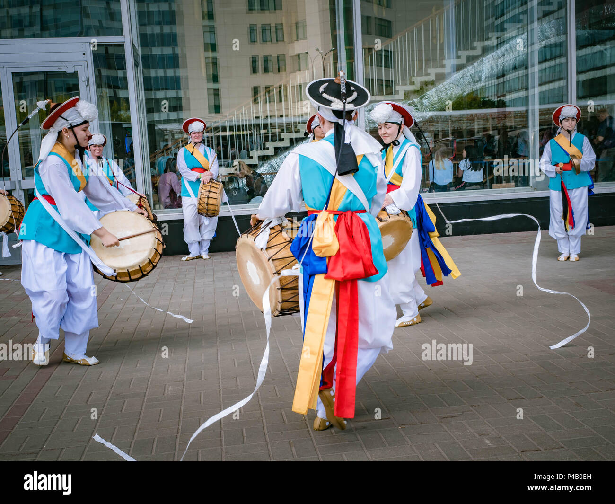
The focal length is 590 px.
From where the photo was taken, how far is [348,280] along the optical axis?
3562mm

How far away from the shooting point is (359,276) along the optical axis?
350cm

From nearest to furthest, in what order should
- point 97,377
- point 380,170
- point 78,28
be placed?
point 380,170
point 97,377
point 78,28

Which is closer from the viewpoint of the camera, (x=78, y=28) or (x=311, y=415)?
(x=311, y=415)

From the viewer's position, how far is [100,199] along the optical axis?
5.38m

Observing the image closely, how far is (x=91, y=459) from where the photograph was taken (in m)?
3.42

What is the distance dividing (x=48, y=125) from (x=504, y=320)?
181 inches

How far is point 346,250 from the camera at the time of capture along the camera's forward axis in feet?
11.5

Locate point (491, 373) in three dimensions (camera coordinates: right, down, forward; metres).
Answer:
(1.42, 0.93, 4.57)

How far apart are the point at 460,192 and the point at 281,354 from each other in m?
8.21

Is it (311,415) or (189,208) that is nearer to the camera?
(311,415)

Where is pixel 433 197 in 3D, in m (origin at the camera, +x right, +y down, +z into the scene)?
(2.59, -1.12, 12.20)

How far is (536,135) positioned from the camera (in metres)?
12.6

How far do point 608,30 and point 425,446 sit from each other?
473 inches

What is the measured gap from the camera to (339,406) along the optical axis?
3525mm

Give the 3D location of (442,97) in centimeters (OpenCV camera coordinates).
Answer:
(285, -325, 1254)

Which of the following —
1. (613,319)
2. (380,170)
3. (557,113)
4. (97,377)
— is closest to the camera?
(380,170)

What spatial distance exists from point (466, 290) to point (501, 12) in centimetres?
772

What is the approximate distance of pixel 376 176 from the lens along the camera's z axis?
3.73m

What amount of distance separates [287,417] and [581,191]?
6917 millimetres

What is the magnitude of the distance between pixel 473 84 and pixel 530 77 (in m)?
1.20

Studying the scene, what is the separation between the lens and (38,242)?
195 inches

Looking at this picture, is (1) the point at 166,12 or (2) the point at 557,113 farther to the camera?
(1) the point at 166,12
